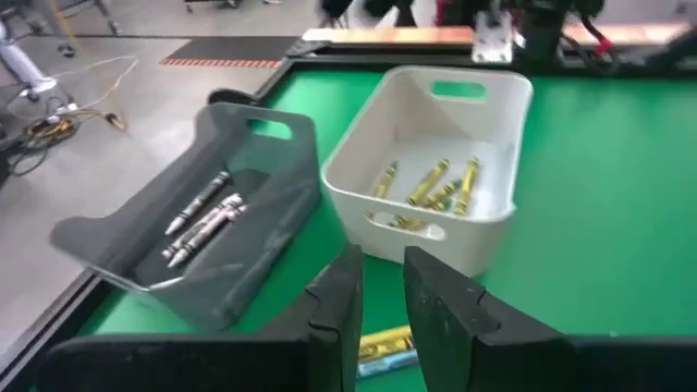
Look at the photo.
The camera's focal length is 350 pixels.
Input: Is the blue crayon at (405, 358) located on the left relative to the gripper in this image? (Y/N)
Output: N
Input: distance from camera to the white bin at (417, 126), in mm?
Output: approximately 402mm
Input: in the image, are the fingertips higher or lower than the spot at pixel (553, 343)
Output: higher
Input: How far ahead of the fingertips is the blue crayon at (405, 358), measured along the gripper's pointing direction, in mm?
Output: approximately 89mm
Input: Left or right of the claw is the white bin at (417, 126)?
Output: right
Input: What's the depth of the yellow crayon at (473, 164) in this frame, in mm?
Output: approximately 357mm
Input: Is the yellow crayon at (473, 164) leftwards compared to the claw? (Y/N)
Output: N
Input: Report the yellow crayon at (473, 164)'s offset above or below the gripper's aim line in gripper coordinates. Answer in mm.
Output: down 34mm
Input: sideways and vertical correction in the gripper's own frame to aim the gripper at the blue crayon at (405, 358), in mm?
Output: right 26mm, then down 126mm
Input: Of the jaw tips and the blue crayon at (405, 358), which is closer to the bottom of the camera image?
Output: the blue crayon at (405, 358)
